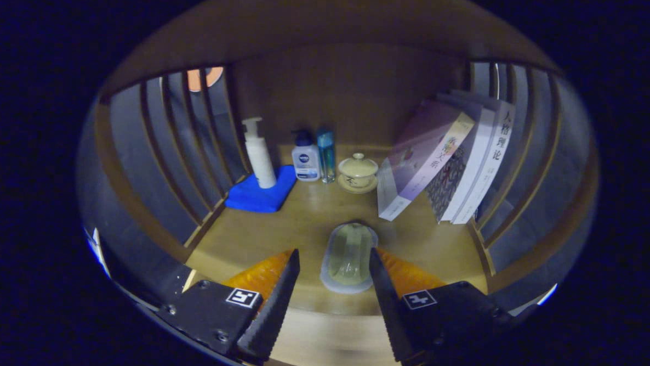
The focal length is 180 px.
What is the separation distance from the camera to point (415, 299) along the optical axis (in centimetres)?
5.8

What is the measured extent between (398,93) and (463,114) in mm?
165

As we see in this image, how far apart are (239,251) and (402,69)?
48.4 centimetres

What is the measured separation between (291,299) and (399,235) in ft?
0.669

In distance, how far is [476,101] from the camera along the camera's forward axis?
141 mm

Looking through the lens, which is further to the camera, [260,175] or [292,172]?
[292,172]

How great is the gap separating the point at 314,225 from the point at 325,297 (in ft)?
0.486

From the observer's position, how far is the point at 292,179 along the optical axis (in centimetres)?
41.4

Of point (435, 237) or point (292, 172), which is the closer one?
point (435, 237)

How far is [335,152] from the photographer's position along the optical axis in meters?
0.396

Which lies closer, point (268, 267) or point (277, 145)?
point (268, 267)

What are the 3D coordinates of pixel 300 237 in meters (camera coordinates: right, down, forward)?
(-0.043, 0.104, 0.283)

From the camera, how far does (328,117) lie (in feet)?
1.140

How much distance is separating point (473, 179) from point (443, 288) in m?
0.232

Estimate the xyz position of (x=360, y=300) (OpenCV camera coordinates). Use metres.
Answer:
(0.042, 0.176, 0.176)

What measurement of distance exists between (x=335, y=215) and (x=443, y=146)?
226mm

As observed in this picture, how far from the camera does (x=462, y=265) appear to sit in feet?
0.598

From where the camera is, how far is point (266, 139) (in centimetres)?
40.6

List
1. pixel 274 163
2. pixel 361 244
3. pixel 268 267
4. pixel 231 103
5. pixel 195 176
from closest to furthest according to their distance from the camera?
1. pixel 268 267
2. pixel 361 244
3. pixel 195 176
4. pixel 231 103
5. pixel 274 163

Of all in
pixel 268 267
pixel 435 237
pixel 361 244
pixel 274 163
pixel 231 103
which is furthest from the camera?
pixel 274 163

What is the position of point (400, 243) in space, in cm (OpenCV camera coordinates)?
(12.0, 11.2, 24.9)

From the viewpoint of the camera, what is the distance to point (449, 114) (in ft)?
0.592

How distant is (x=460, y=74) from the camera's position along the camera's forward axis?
20.7 centimetres
